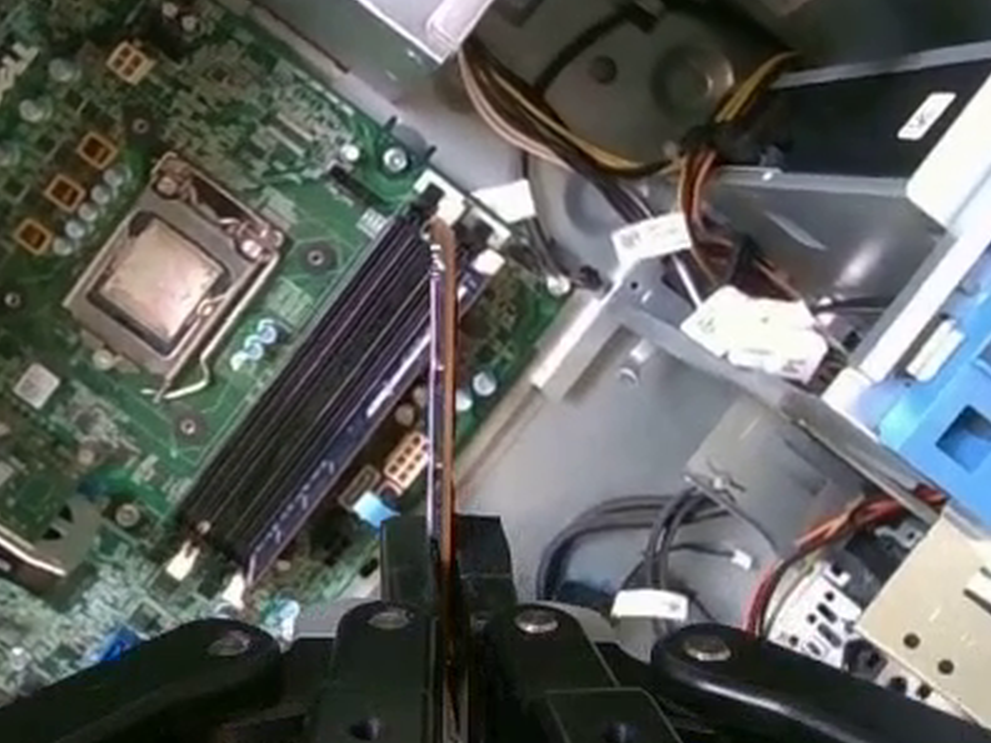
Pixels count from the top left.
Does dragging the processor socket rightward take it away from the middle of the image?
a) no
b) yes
a) no
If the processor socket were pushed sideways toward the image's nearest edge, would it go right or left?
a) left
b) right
a) left
